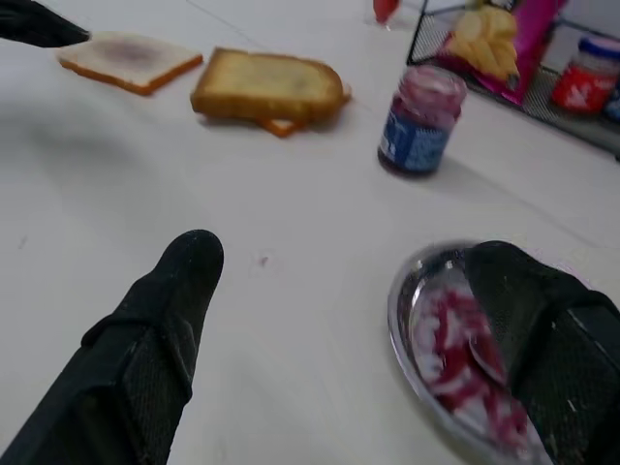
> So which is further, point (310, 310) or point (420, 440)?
point (310, 310)
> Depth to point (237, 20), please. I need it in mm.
586 millimetres
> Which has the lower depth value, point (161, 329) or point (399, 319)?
point (161, 329)
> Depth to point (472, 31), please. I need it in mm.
469 millimetres
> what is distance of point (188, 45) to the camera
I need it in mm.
495 millimetres
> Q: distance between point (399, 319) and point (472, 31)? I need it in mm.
426 millimetres
